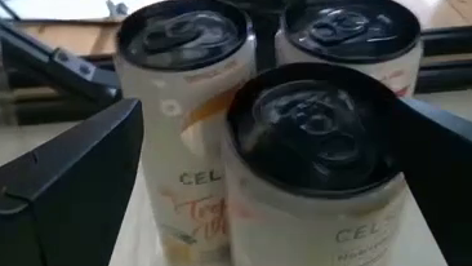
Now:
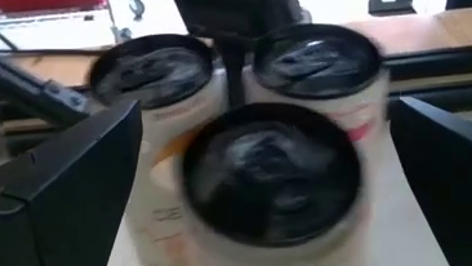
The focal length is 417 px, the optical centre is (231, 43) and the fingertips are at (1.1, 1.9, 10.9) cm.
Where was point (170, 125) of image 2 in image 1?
[203, 88]
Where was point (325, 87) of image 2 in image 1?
[361, 52]
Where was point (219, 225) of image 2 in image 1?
[266, 174]
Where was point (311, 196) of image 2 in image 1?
[358, 152]
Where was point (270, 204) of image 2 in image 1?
[315, 158]
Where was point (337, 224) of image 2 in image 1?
[385, 181]
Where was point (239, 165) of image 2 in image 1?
[283, 119]
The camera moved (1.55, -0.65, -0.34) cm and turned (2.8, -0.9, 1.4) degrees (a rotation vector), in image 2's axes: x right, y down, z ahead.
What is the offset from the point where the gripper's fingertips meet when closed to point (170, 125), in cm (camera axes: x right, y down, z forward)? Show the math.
Same point in image 1: (203, 88)
Lens distortion: small
With the camera's turn undone = (203, 88) rotated by (-2.8, 0.9, -1.4) degrees = (211, 109)
Parallax in x = 211 - 170 = 41 px
Pixels from centre = 211 - 231 = -20 px
Depth = (focal length * move right - pixels from centre * move ahead) / parallax = (417 * 1.55 - (-20) * (-0.34)) / 41 = (646.35 - 6.8) / 41 = 639.55 / 41 = 15.6 cm
Right of the camera = (x - centre x) * depth / focal length = (170 - 231) * 15.6 / 417 = -2.3 cm
Down from the camera = (y - centre y) * depth / focal length = (125 - 43) * 15.6 / 417 = 3.1 cm
From the fingertips = (right, down, depth) - fingertips = (-2.3, 3.1, 15.6) - (1.1, 1.9, 10.9) = (-3.4, 1.2, 4.7) cm
Between the fingers? no
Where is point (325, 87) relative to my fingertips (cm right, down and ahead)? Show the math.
Same point in image 1: (361, 52)
Lens distortion: small
With the camera's turn undone = (361, 52) rotated by (-2.8, 0.9, -1.4) degrees = (369, 69)
Parallax in x = 369 - 325 = 44 px
Pixels from centre = 369 - 231 = 138 px
Depth = (focal length * move right - pixels from centre * move ahead) / parallax = (417 * 1.55 - 138 * (-0.34)) / 44 = (646.35 - (-46.92)) / 44 = 693.27 / 44 = 15.8 cm
Right of the camera = (x - centre x) * depth / focal length = (325 - 231) * 15.8 / 417 = 3.6 cm
Down from the camera = (y - centre y) * depth / focal length = (87 - 43) * 15.8 / 417 = 1.7 cm
From the fingertips = (right, down, depth) - fingertips = (3.6, 1.7, 15.8) - (1.1, 1.9, 10.9) = (2.5, -0.2, 4.9) cm
Between the fingers? no
